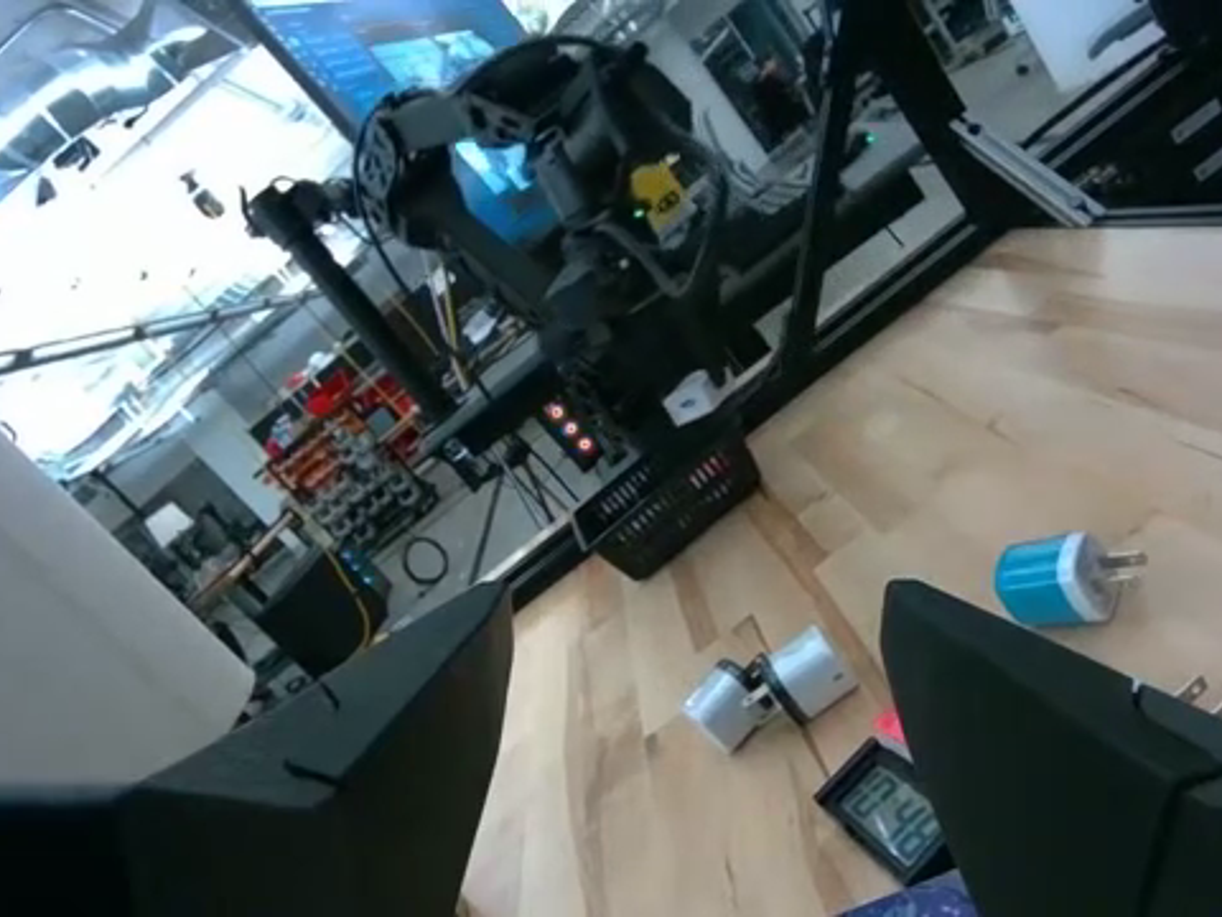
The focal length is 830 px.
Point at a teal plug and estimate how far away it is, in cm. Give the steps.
Pixel: (1062, 579)
Endpoints: (994, 580), (1126, 580)
Size in pixels = 1126 - 994 = 132 px
Real size ≈ 5.0 cm
Distance from the camera = focal length * real size / size in pixels = 830 * 5.0 / 132 = 31.4 cm
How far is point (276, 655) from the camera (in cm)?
416.5
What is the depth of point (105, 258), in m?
3.689
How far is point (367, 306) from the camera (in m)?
1.161
